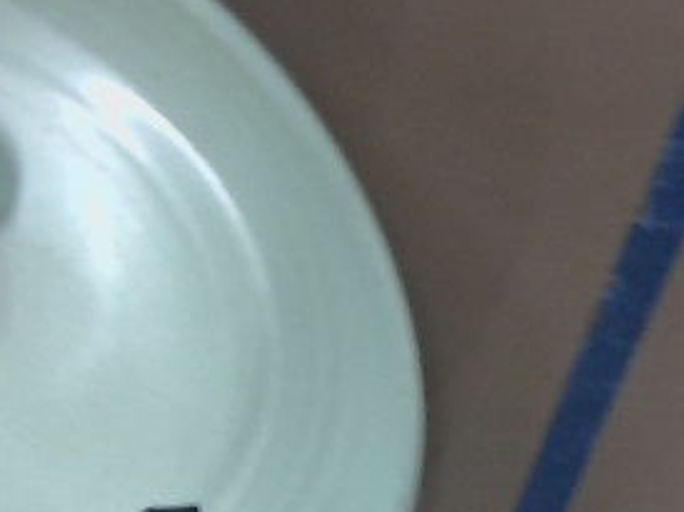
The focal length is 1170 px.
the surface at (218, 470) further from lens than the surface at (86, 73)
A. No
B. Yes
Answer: B
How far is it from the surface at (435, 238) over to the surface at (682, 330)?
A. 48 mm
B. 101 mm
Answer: A
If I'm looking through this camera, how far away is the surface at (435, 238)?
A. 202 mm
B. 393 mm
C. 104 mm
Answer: A
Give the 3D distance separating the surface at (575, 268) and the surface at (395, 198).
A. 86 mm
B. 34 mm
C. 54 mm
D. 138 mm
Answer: B
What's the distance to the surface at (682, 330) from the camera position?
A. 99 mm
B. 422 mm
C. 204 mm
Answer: C
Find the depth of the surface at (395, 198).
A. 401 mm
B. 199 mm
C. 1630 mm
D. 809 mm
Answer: B
